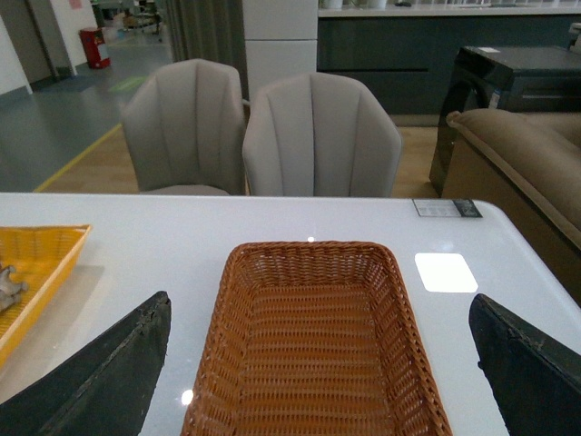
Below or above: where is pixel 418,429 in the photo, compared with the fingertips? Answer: below
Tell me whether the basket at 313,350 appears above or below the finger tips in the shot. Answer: below
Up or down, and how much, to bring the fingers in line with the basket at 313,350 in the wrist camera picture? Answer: down by 30.7 cm
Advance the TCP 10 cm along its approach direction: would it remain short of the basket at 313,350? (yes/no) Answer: yes
